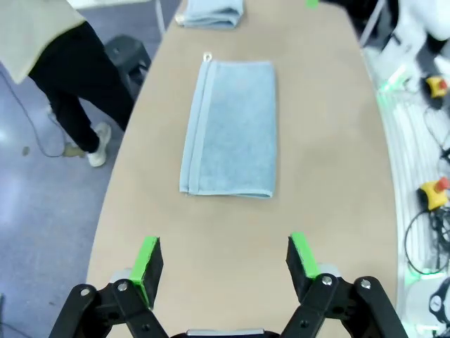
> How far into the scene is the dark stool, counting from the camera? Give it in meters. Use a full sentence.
In this image, the depth of the dark stool is roughly 1.244 m.
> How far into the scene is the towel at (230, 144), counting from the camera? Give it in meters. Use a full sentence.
In this image, the depth of the towel at (230, 144) is roughly 0.502 m.
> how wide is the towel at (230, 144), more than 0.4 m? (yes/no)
No.
